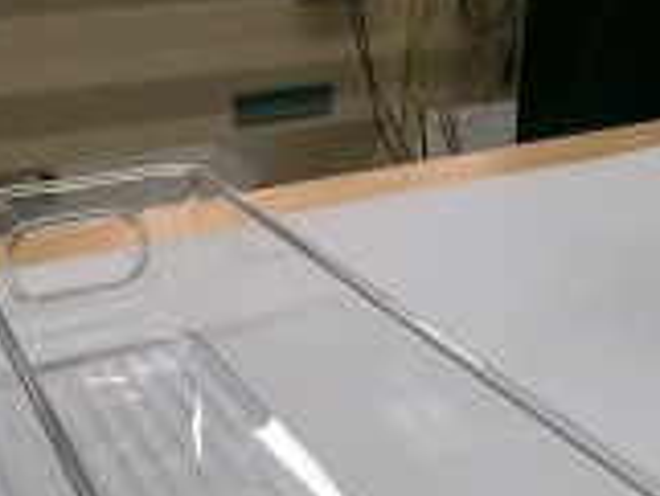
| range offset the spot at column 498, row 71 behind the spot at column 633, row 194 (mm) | 1385 |
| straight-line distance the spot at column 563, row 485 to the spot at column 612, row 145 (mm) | 561 |
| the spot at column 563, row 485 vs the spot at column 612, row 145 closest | spot at column 563, row 485 |
